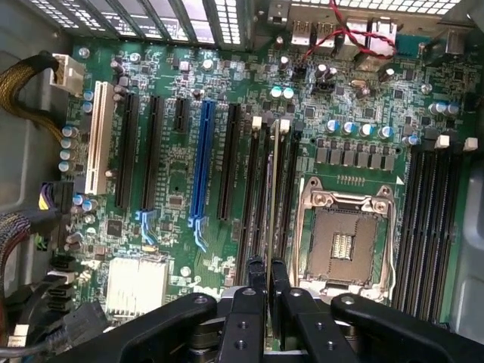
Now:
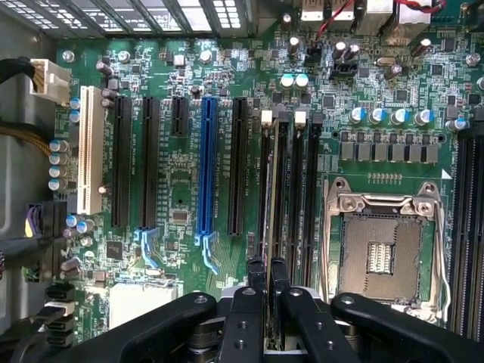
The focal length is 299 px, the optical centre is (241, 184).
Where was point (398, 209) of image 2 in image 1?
[359, 206]
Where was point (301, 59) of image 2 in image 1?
[289, 75]
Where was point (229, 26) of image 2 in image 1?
[230, 41]
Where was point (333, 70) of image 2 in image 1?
[314, 87]
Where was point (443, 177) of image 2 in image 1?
[397, 182]
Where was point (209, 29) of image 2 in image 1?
[213, 42]
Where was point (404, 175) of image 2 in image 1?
[367, 178]
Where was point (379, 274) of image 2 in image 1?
[340, 260]
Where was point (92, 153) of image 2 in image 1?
[102, 141]
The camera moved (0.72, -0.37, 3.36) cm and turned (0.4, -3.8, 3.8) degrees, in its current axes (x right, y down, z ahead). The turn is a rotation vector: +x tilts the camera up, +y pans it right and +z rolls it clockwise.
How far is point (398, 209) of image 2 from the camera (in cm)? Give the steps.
Match in image 1: (359, 206)
Lens distortion: small
With the camera's turn undone = (359, 206) rotated by (-0.4, 3.8, -3.8) degrees = (384, 200)
Parallax in x = 384 - 398 = -14 px
Pixels from centre = 384 - 241 = 143 px
Depth = (focal length * move right - pixels from centre * move ahead) / parallax = (299 * 0.72 - 143 * 3.36) / (-14) = (215.28 - 480.48) / (-14) = -265.2 / (-14) = 18.9 cm
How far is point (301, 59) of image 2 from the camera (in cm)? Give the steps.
Match in image 1: (289, 75)
Lens distortion: small
With the camera's turn undone = (289, 75) rotated by (-0.4, 3.8, -3.8) degrees = (302, 72)
Parallax in y = 72 - 59 = 13 px
Pixels from centre = 72 - 184 = -112 px
Depth = (focal length * move down - pixels from centre * move ahead) / parallax = (299 * (-0.37) - (-112) * 3.36) / 13 = (-110.63 - (-376.32)) / 13 = 265.69 / 13 = 20.4 cm
